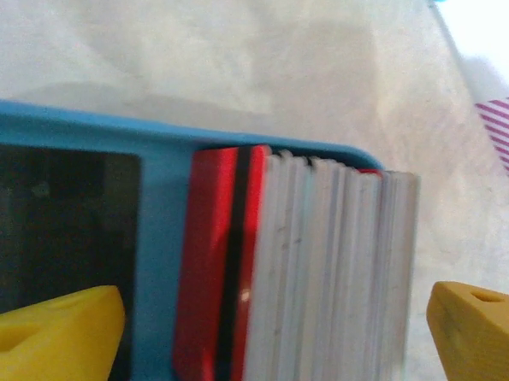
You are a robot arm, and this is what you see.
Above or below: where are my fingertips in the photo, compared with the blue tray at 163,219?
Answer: In the photo, the fingertips are below the blue tray at 163,219.
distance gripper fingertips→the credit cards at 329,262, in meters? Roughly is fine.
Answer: 0.02 meters.
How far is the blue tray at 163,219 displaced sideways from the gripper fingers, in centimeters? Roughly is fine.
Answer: From here, 4 centimeters left.
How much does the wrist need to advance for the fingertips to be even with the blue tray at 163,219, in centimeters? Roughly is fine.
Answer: 4 centimeters.
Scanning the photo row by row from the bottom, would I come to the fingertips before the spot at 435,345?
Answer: No.
